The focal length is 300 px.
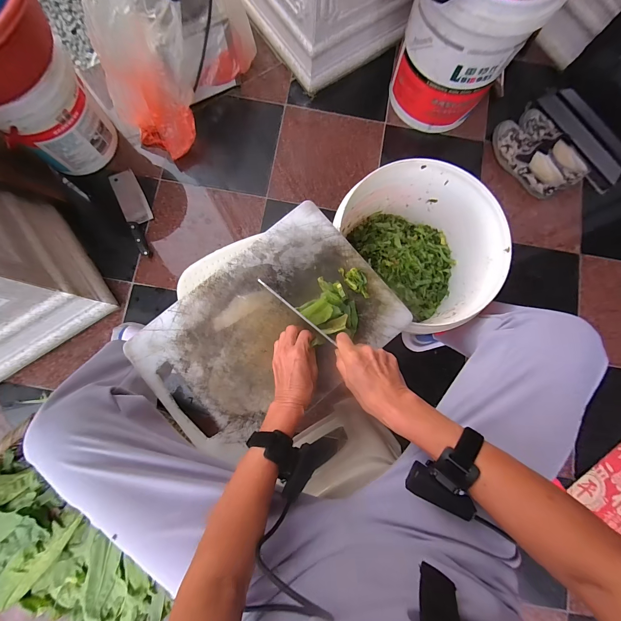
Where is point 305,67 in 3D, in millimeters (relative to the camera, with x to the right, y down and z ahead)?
(-14, -680, 831)

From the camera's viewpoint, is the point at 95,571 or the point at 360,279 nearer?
the point at 360,279

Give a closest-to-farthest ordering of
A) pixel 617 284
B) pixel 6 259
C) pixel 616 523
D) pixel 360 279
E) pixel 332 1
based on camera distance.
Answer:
pixel 360 279 < pixel 6 259 < pixel 332 1 < pixel 616 523 < pixel 617 284

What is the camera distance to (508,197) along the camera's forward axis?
35.45 inches

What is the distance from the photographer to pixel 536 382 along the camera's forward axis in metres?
0.362

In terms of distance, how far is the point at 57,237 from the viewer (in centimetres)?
74.9

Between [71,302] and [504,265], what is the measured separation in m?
0.920

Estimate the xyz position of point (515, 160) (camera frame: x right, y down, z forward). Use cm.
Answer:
(58.7, -42.9, 85.0)

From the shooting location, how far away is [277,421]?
0.380 m

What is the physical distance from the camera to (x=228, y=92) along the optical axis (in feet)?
2.903

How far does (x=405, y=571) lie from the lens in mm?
303

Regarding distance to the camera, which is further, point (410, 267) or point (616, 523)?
point (616, 523)

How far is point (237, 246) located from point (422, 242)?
1.421ft

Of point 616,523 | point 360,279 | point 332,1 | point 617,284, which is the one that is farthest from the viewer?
point 617,284

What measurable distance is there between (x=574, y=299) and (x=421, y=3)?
84.3 centimetres

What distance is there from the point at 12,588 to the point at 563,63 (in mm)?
1858

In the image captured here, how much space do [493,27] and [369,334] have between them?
2.126 feet

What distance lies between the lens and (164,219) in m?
0.828

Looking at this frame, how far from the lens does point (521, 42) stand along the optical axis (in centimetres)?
64.8

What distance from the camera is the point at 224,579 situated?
0.265 m

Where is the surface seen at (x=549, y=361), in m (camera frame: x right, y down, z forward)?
(0.293, 0.062, 0.365)

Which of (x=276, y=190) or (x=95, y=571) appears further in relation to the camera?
(x=276, y=190)

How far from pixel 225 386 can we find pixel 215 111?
33.09 inches
